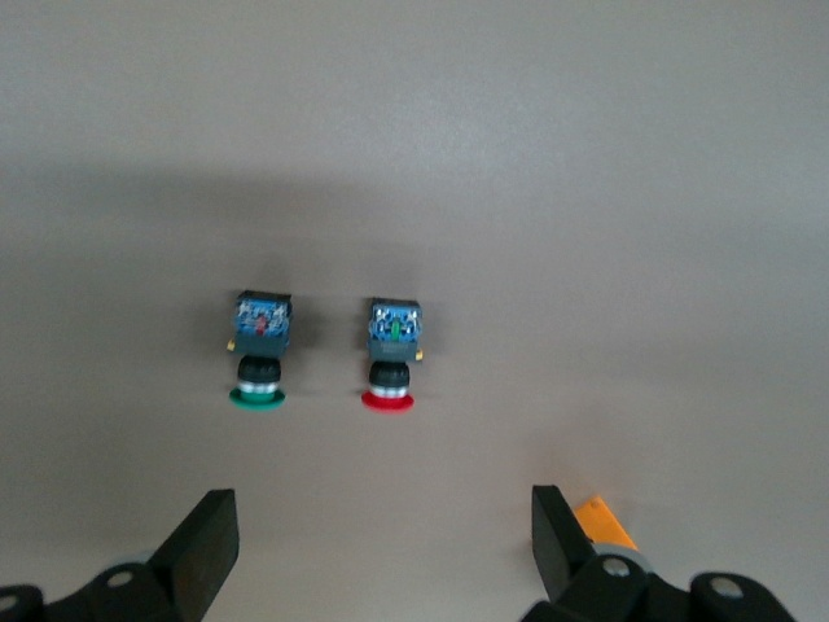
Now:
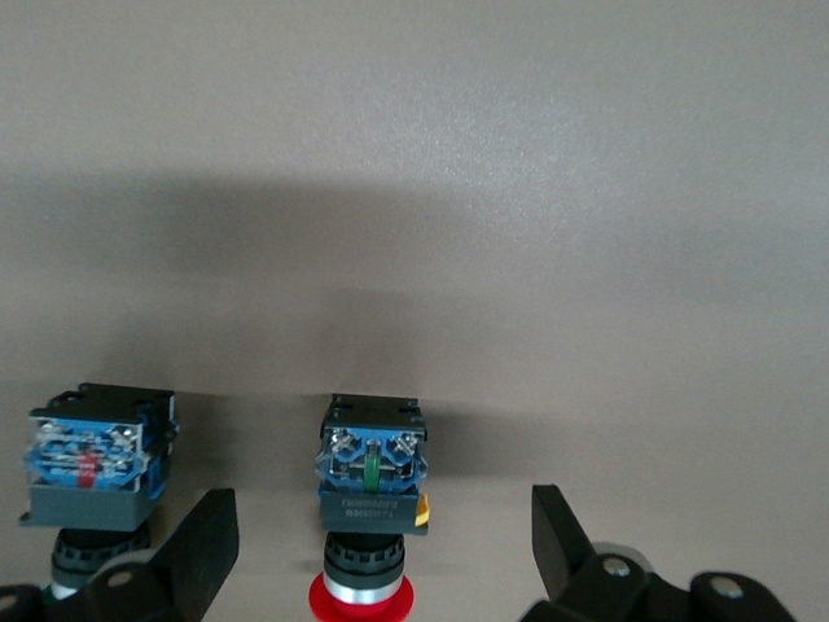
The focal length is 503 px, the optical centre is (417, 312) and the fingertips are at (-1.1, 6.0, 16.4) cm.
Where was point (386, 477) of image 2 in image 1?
[402, 333]
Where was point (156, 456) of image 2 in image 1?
[289, 322]
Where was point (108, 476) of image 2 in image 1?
[270, 330]
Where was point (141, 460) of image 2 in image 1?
[286, 322]
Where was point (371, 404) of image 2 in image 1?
[394, 301]
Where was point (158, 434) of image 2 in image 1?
[289, 313]
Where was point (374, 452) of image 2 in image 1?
[397, 321]
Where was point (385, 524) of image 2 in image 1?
[401, 357]
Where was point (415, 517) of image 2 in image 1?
[415, 355]
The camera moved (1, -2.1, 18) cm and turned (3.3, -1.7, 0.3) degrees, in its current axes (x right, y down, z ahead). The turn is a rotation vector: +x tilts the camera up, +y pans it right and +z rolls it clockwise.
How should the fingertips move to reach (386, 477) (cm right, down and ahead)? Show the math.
Same point in image 1: (402, 333)
Lens distortion: small
With the camera's turn undone = (402, 333) rotated by (-3.3, 1.7, -0.3) degrees = (417, 362)
Shift in y = 362 − 477 = -115 px
Pixels from centre = 362 − 312 = 50 px
Depth = (focal length × move down − pixels from centre × move ahead) ÷ shift = (503 × (-2.1) − 50 × 18) ÷ (-115) = (-1056.3 − 900) ÷ (-115) = -1956.3 ÷ (-115) = 17.0 cm
Right of the camera = (x − centre x) × depth ÷ focal length = (386 − 417) × 17.0 ÷ 503 = -1.0 cm
Down from the camera = (y − centre y) × depth ÷ focal length = (477 − 312) × 17.0 ÷ 503 = 5.6 cm
Offset = (right, down, depth) − fingertips = (-1.0, 5.6, 17.0) − (-1.1, 6.0, 16.4) = (0.1, -0.4, 0.6) cm
Would the fingertips close on that exact spot? maybe
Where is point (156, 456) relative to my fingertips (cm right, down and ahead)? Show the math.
Same point in image 1: (289, 322)
Lens distortion: small
With the camera's turn undone = (289, 322) rotated by (-3.3, 1.7, -0.3) degrees = (305, 352)
Shift in x = 305 − 156 = 149 px
Pixels from centre = 305 − 417 = -112 px
Depth = (focal length × move right − pixels from centre × move ahead) ÷ shift = (503 × 1 − (-112) × 18) ÷ 149 = (503 − (-2016)) ÷ 149 = 2519 ÷ 149 = 16.9 cm
Right of the camera = (x − centre x) × depth ÷ focal length = (156 − 417) × 16.9 ÷ 503 = -8.8 cm
Down from the camera = (y − centre y) × depth ÷ focal length = (456 − 312) × 16.9 ÷ 503 = 4.8 cm
Offset = (right, down, depth) − fingertips = (-8.8, 4.8, 16.9) − (-1.1, 6.0, 16.4) = (-7.7, -1.2, 0.5) cm
Would the fingertips close on that exact spot? no
